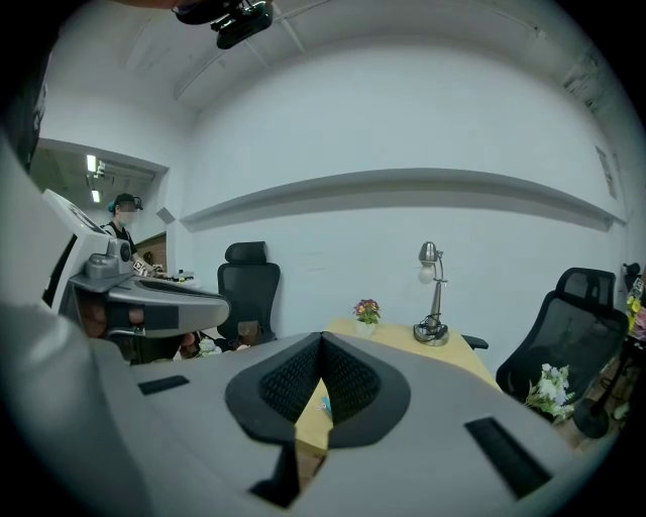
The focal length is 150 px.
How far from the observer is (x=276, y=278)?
101.5 centimetres

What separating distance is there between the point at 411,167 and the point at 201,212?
176.1 cm

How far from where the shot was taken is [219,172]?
1.099 m

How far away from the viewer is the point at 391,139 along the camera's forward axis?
0.655 metres

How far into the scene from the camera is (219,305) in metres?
0.116

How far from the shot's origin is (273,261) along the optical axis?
3.566 ft

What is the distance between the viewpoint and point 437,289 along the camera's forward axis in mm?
509

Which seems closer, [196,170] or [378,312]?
[378,312]

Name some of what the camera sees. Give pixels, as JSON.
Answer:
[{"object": "pouch", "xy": [328, 406]}]

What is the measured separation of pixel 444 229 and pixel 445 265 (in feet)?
0.655

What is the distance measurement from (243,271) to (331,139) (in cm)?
104.8

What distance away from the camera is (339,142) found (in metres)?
0.749

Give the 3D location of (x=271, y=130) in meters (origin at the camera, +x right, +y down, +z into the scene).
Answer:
(-0.377, -0.940, 0.906)

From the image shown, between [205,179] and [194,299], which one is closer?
[194,299]

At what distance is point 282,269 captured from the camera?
1.063 meters

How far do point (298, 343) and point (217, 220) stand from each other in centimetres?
161.9

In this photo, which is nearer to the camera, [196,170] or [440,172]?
[440,172]

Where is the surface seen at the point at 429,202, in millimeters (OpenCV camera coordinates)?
(615, -315, 737)
